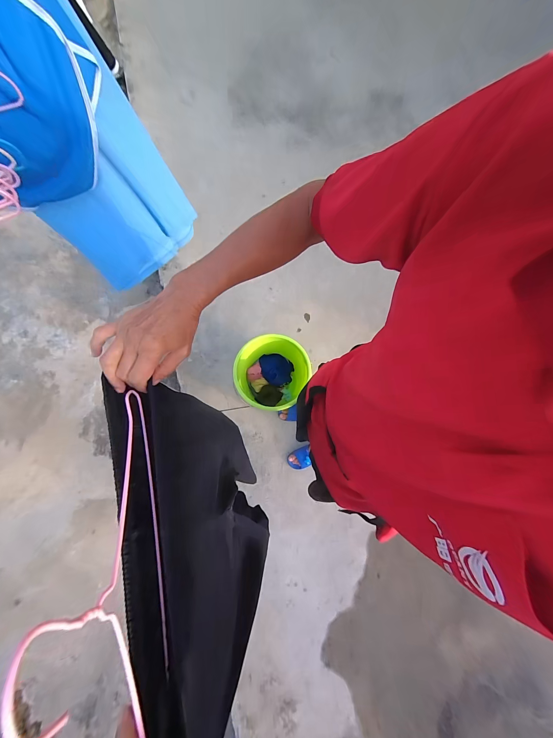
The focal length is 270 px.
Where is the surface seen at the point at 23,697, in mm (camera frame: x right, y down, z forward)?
(-1256, 1631, 1317)

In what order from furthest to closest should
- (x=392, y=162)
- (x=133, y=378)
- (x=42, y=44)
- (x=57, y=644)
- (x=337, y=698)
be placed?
1. (x=57, y=644)
2. (x=337, y=698)
3. (x=42, y=44)
4. (x=133, y=378)
5. (x=392, y=162)

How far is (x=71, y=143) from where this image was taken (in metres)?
0.56

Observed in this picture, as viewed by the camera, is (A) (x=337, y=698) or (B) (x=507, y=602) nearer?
(B) (x=507, y=602)

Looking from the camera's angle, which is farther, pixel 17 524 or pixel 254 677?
pixel 17 524

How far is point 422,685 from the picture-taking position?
3.983ft

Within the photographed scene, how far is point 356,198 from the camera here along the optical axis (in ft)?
0.93

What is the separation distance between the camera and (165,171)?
0.80 meters

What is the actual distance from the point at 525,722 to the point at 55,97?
8.416 feet

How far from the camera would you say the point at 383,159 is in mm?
260

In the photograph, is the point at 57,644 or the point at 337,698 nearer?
the point at 337,698

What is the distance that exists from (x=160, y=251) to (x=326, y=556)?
1534mm

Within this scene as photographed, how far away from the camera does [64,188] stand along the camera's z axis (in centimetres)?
61.1

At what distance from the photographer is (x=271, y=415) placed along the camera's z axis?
1.50 meters

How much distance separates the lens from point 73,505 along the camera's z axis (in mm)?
1581

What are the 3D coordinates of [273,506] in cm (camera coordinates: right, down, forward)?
(-1.7, 71.8, 138.6)

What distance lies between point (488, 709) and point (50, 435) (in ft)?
8.58

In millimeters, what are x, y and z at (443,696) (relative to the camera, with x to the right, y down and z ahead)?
(747, 1461, 1184)

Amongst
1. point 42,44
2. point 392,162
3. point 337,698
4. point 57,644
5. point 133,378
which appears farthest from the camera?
point 57,644

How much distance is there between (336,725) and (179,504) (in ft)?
5.40

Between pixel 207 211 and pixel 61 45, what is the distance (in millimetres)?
1290

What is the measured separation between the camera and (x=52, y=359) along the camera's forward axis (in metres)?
1.73

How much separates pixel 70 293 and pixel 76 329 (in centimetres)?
31.4
